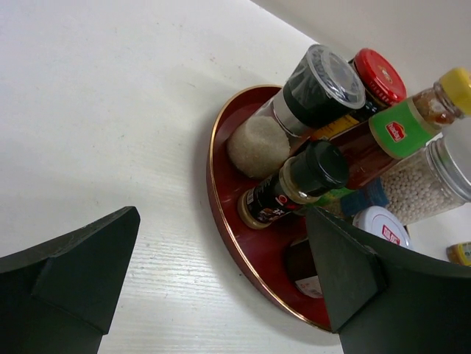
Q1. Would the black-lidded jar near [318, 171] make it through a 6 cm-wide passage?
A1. yep

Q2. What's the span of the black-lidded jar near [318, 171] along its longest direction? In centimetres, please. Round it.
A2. That's around 11 cm.

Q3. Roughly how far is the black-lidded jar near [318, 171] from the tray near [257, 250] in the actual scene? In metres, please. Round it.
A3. 0.11 m or so.

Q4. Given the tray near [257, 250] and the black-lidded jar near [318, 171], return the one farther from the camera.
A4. Probably the tray.

